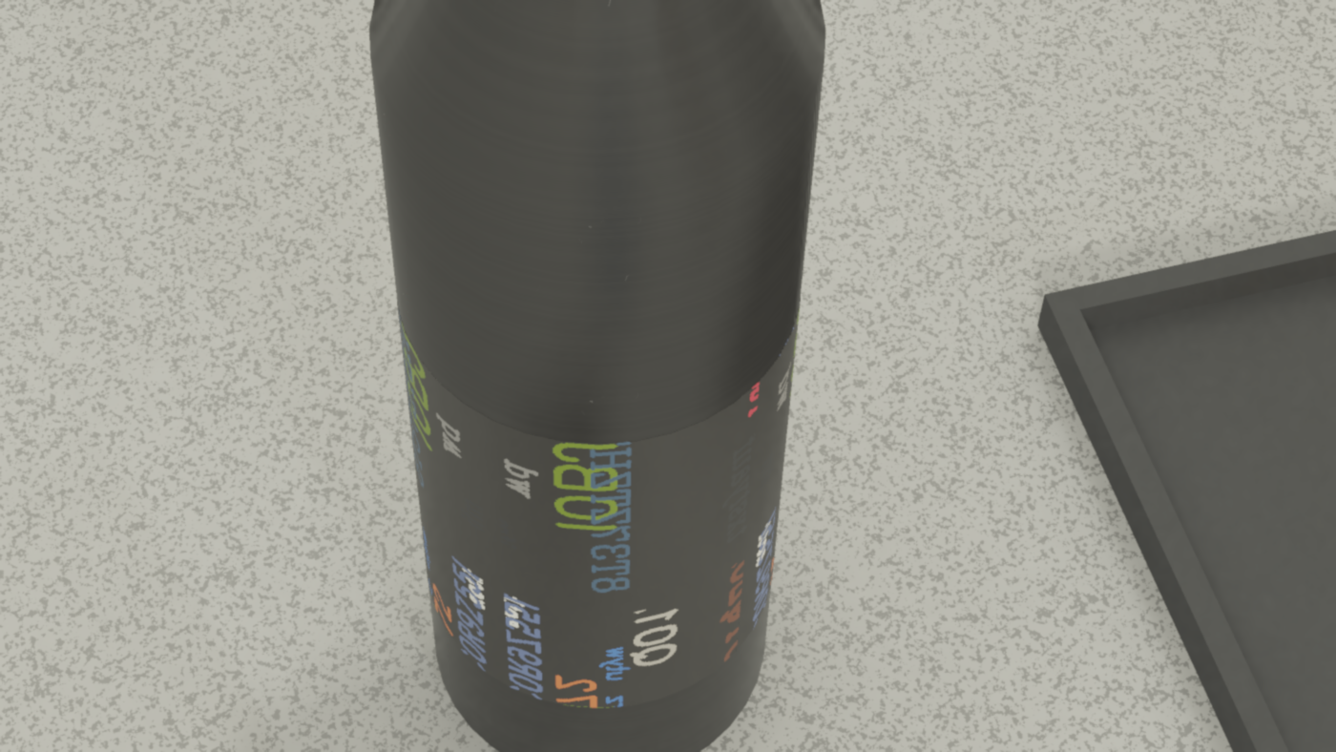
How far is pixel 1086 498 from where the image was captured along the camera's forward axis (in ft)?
2.328

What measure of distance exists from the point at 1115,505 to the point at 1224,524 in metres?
0.030

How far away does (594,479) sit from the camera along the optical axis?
0.541 m

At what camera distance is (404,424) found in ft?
2.361

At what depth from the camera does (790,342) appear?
55.0cm

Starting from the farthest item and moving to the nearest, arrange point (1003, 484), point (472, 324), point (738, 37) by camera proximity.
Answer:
point (1003, 484)
point (472, 324)
point (738, 37)

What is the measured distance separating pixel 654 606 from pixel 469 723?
3.80 inches

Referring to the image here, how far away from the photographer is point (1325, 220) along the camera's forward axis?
76.9 centimetres

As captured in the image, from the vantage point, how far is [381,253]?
755mm

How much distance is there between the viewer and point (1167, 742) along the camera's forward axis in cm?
66.6

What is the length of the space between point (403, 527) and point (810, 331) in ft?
0.435

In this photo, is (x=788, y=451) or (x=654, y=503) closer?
(x=654, y=503)

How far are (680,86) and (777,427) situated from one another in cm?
12.9

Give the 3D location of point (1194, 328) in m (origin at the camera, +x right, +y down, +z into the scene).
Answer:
(0.152, -0.014, 0.741)

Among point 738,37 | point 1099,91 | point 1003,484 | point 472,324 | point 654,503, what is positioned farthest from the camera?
point 1099,91

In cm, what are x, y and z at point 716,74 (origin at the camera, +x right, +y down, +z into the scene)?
(0.9, -5.5, 46.3)

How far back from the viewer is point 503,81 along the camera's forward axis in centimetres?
46.0

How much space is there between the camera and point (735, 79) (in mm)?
466

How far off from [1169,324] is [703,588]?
0.697ft

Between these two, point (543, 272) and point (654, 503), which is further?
point (654, 503)

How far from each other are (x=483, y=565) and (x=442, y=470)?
29 mm

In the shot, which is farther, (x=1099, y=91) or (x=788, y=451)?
(x=1099, y=91)

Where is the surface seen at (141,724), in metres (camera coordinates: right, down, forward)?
(-0.136, 0.090, 0.663)
